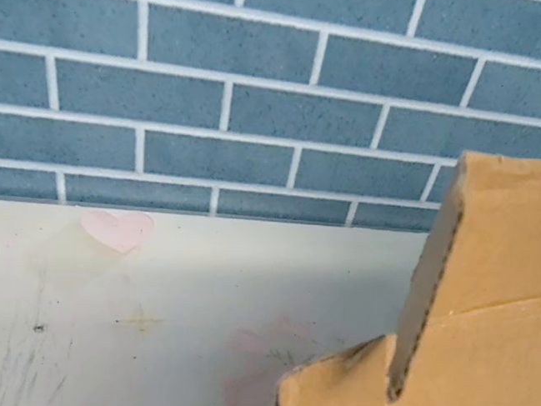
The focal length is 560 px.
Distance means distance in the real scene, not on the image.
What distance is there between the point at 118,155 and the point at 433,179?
0.897 ft

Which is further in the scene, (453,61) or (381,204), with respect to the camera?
(381,204)

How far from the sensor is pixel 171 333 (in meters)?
0.353

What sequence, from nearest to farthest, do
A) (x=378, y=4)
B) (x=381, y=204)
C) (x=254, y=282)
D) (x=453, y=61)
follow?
(x=254, y=282)
(x=378, y=4)
(x=453, y=61)
(x=381, y=204)

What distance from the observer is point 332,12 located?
0.441 m

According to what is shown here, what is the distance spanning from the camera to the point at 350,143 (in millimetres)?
496

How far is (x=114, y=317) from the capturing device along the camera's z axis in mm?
355

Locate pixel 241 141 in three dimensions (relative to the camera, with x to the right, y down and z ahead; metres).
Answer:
(-0.025, -0.041, 0.481)

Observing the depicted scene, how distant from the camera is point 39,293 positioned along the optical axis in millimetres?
360

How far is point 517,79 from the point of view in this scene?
488 mm

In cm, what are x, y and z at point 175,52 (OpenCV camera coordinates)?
(-6.9, -9.4, 43.9)

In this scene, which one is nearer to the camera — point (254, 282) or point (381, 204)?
point (254, 282)

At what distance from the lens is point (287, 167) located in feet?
1.635

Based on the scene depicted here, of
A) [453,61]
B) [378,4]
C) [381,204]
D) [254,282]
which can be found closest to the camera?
[254,282]

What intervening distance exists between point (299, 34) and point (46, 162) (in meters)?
0.215

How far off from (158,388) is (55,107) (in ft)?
0.748

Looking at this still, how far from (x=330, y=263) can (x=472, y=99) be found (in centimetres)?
17.4

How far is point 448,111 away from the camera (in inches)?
19.40

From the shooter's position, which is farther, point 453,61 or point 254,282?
point 453,61

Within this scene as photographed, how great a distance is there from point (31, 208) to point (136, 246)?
0.278 feet

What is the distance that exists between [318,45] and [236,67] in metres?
0.062

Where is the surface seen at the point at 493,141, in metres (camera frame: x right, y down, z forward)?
(0.192, -0.044, 0.515)

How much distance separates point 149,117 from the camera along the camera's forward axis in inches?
18.14
